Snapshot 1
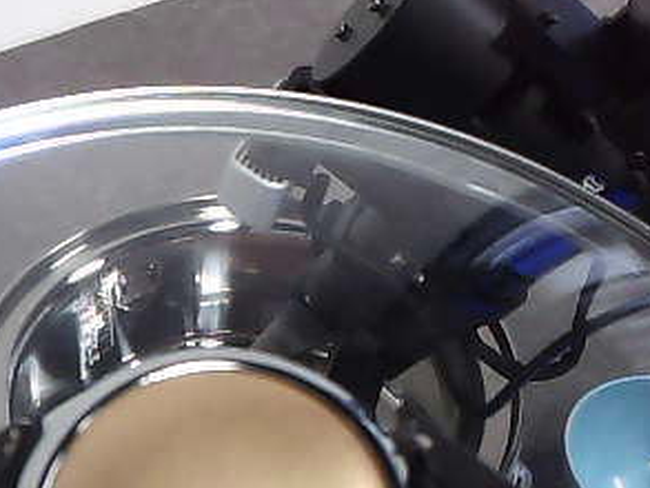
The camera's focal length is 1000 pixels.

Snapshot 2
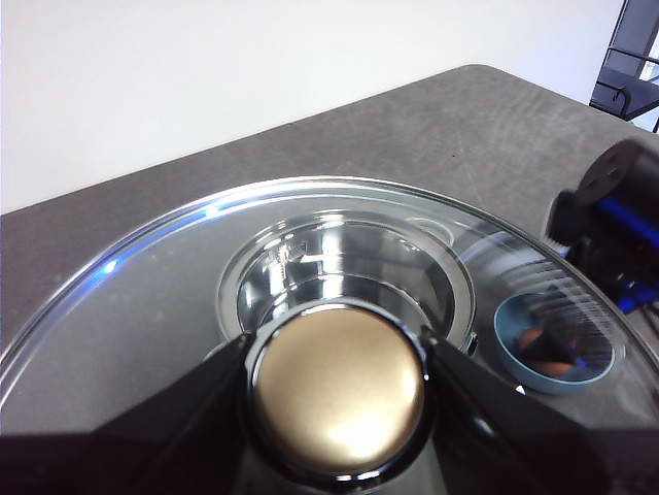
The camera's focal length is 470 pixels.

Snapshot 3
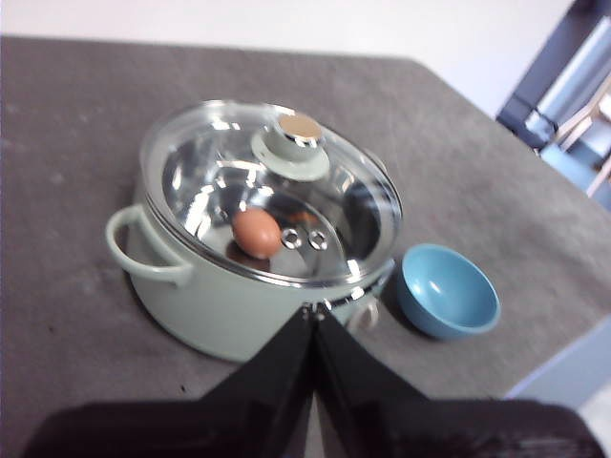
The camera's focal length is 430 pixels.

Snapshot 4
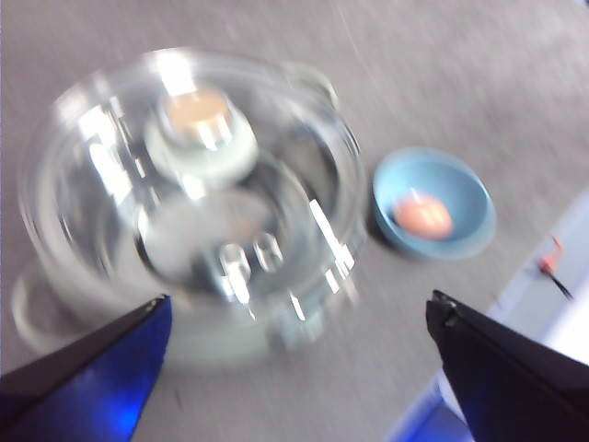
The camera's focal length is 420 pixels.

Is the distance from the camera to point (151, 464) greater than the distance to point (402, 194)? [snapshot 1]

no

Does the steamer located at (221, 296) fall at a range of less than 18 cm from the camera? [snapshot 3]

no

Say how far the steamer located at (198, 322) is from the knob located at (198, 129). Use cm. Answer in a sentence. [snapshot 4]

A straight line from the steamer located at (198, 322) to the knob located at (198, 129) would be 12.0 cm long.

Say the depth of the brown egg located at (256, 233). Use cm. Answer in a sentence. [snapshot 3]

The estimated depth of the brown egg located at (256, 233) from the camera is 41.1 cm.

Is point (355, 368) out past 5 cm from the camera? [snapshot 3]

yes

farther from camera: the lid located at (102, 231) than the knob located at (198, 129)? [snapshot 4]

yes

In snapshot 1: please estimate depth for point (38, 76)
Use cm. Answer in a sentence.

The camera is separated from point (38, 76) by 87.1 cm.

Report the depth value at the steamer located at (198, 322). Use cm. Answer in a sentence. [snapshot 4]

The distance from the camera to the steamer located at (198, 322) is 26.1 cm.

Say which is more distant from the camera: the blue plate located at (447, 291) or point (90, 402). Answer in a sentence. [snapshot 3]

Ranking the blue plate located at (447, 291) and point (90, 402) by depth, the farther comes out as the blue plate located at (447, 291).

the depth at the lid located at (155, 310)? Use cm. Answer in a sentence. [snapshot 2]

The lid located at (155, 310) lies at roughly 21.3 cm from the camera.

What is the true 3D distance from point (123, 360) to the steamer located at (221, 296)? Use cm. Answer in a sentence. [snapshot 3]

Measured point to point, point (123, 360) and the steamer located at (221, 296) are 12.4 cm apart.

